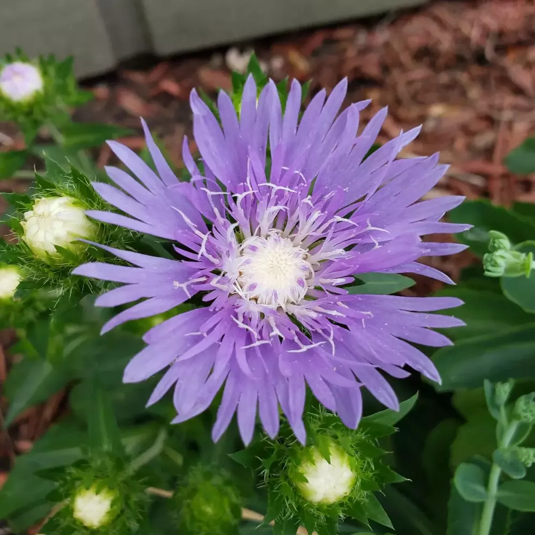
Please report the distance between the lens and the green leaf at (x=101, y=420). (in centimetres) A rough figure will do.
about 21 cm
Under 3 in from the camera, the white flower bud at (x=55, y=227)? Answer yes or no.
no
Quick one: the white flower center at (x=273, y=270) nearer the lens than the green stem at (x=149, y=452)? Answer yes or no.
yes
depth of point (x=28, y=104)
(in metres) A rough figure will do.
about 0.24 m
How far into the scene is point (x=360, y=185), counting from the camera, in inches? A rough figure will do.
about 7 in
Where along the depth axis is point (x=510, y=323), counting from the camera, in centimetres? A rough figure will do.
about 24 cm
